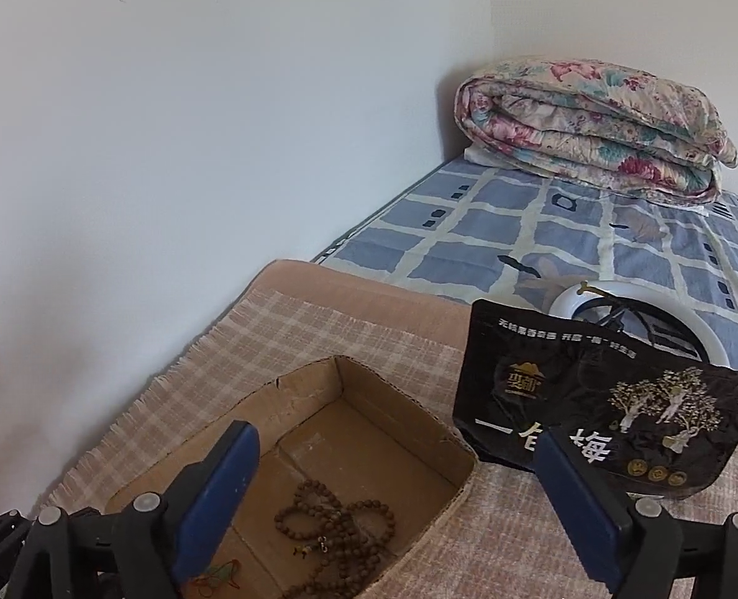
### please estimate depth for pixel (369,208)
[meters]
approx. 0.765 m

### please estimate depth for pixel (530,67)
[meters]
approx. 0.741 m

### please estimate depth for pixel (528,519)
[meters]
approx. 0.248 m

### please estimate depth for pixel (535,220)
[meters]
approx. 0.679 m

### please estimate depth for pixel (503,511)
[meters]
approx. 0.259 m

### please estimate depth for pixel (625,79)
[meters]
approx. 0.633 m

